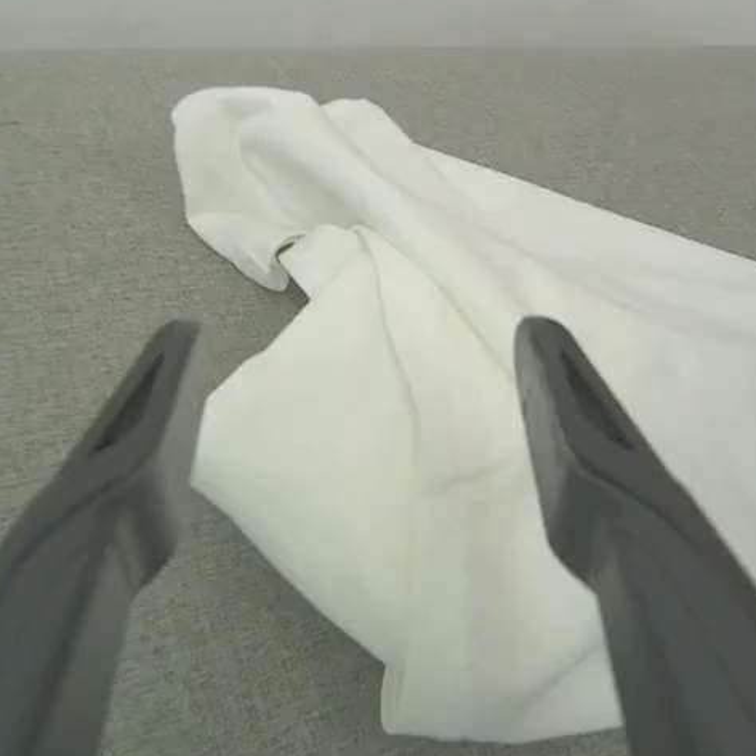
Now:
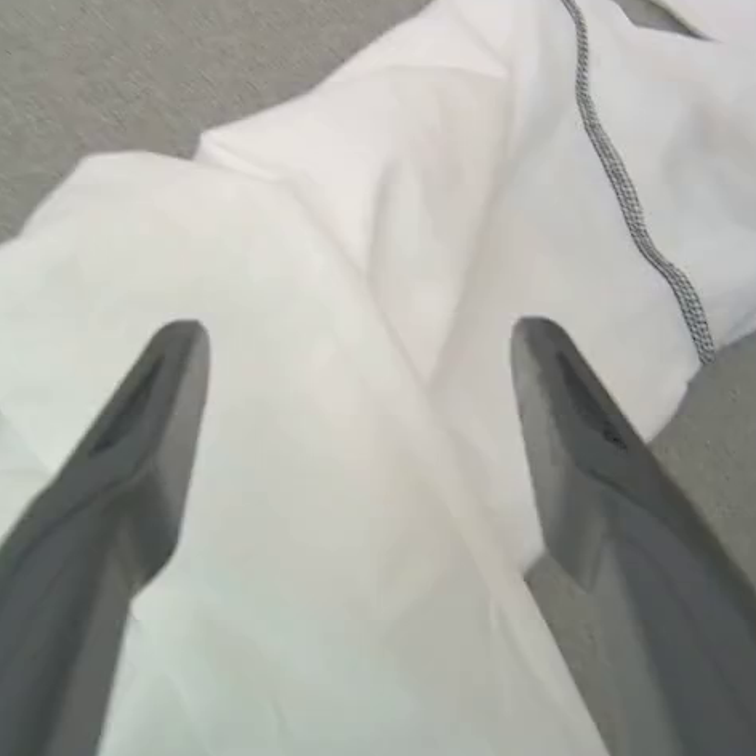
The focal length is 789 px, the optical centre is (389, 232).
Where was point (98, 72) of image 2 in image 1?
hidden
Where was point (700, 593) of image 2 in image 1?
on the gripper
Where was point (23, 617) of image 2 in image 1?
on the gripper
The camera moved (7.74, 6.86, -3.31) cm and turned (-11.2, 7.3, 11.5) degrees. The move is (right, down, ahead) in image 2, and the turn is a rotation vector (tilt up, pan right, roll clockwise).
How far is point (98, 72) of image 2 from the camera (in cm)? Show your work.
Match in image 1: hidden, so can't triangulate
Estimated depth ~ 27.4 cm
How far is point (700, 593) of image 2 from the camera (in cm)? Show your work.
Match in image 1: it moves with the camera, so can't triangulate
Estimated depth ~ 6.6 cm
